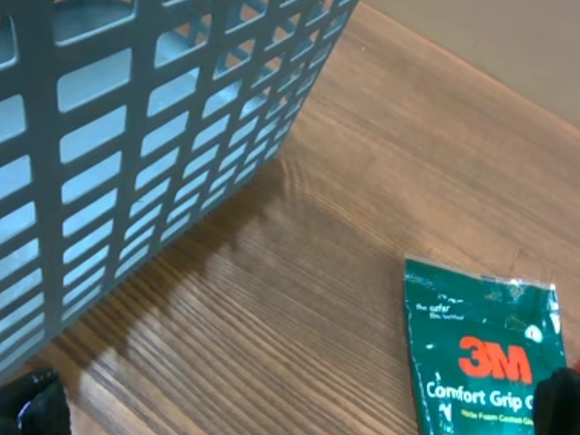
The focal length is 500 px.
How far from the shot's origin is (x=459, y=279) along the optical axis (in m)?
0.399

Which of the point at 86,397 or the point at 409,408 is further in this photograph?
the point at 409,408

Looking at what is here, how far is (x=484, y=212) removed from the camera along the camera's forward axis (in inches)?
19.13

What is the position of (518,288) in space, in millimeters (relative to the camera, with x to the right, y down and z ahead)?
(191, 59, 406)

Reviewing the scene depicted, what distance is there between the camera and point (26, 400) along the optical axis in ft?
0.278

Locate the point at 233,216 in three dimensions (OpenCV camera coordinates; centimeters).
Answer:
(-4.4, -0.1, 39.9)

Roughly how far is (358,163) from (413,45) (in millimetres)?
264

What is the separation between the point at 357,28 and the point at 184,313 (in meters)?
0.458

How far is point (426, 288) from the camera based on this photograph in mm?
386

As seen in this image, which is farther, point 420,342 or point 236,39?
point 420,342

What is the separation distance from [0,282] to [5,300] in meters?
0.029

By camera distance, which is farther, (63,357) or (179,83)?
(63,357)

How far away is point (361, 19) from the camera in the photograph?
25.80 inches

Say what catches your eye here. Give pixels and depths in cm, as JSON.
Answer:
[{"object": "pouch", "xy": [482, 386], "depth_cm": 34.5}]

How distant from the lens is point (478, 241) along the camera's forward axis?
0.458 m

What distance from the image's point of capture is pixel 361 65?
587 mm

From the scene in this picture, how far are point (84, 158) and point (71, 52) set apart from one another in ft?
0.171

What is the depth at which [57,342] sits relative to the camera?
1.000 ft
